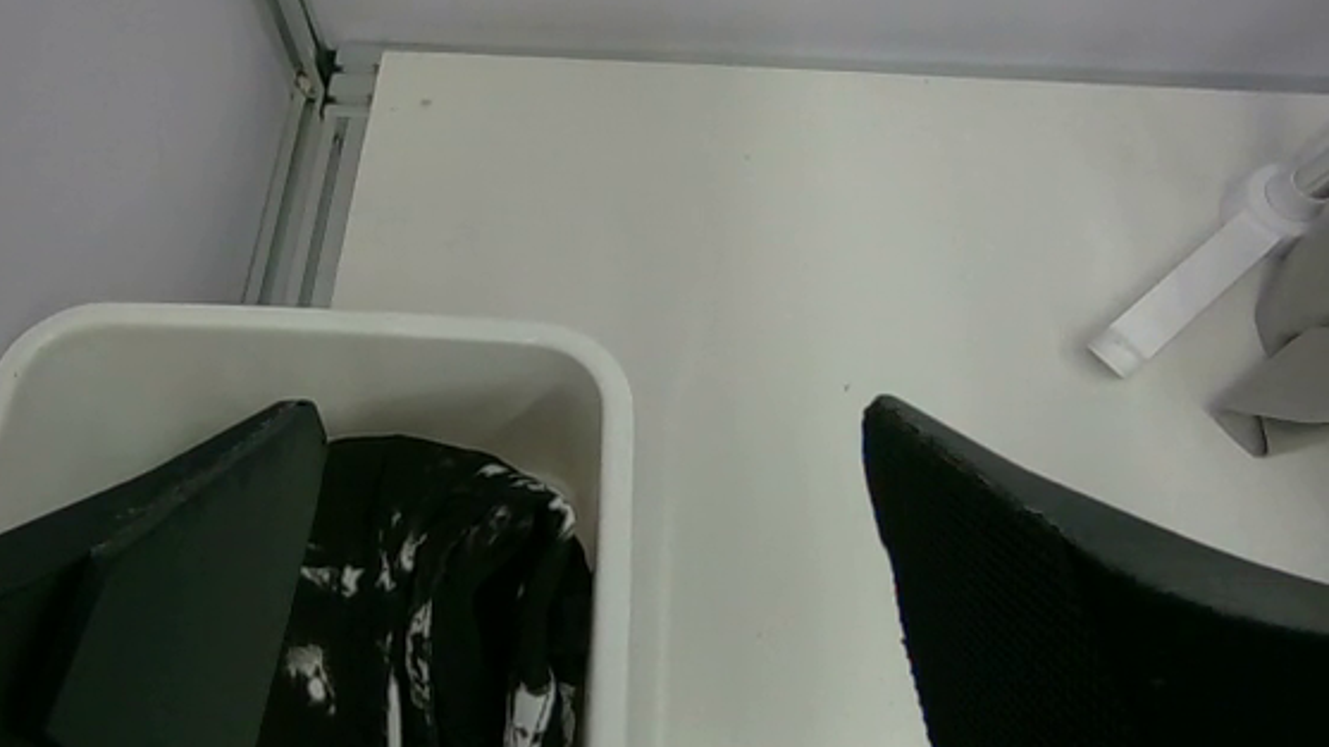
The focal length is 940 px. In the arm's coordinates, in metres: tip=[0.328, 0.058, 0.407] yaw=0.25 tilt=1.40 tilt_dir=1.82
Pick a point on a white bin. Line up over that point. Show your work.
White bin: pixel (106, 390)
Spot straight below the gripper: (593, 661)
Offset right in the image ≈ -0.228 m
Offset up in the image ≈ 0.125 m
Image right, in the arm's axes = (cos(yaw), sin(yaw)) = (cos(0.25), sin(0.25)) = (0.969, 0.247)
Image up, in the arm's axes = (-sin(yaw), cos(yaw)) = (-0.247, 0.969)
Move = offset right · image right + offset up · image up = -0.228 · (0.969, 0.247) + 0.125 · (-0.247, 0.969) = (-0.252, 0.065) m
Target = tip + move = (0.328, 0.058) + (-0.252, 0.065) = (0.076, 0.123) m
Length of the move = √((-0.252)² + 0.065²) = 0.260 m
Lined up before the move (within 0.02 m)? 0.260 ≥ 0.02, so no
